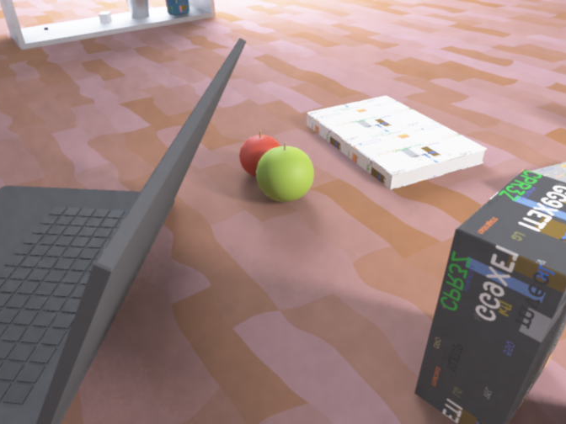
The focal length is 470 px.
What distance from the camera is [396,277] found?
48.8cm

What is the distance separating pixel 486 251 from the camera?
0.908 ft

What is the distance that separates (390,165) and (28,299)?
0.459 meters

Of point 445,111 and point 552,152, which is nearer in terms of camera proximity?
point 552,152

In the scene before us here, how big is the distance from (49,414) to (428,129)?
0.633 metres

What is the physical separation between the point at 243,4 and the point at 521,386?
161.0 cm

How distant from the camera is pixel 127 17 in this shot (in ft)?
4.791

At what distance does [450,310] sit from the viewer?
1.031 ft

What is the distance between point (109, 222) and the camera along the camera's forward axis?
548 mm

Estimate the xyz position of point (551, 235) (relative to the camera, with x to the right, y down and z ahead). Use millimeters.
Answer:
(154, 14, 278)

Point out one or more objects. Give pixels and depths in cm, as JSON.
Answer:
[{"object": "laptop", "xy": [25, 294], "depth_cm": 45.1}, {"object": "book", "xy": [394, 140], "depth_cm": 69.7}, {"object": "box", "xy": [510, 294], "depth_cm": 27.8}]

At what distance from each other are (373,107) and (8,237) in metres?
0.582

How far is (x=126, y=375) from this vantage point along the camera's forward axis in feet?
1.274

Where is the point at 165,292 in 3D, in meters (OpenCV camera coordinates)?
(-0.119, 0.081, 0.470)

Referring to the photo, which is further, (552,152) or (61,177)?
(552,152)

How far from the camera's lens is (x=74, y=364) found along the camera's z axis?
0.771ft

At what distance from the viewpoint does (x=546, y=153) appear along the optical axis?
27.84 inches
